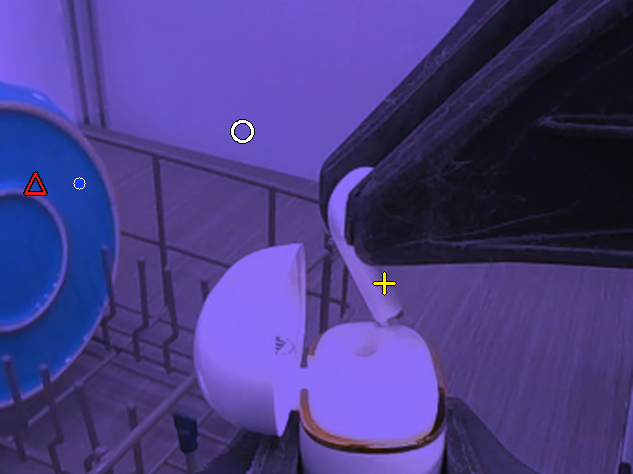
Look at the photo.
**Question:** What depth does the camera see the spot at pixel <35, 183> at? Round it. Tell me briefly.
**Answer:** Roughly 43 centimetres.

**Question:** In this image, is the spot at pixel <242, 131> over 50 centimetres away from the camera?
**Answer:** yep

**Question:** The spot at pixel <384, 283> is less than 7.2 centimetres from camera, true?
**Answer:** nope

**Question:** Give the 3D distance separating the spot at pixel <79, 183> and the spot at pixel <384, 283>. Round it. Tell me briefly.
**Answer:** It comes to 37 centimetres.

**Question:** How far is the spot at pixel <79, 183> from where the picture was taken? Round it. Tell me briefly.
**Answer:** Depth: 46 centimetres.

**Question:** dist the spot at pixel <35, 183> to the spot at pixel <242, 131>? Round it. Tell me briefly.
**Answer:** Roughly 51 centimetres in a straight line.

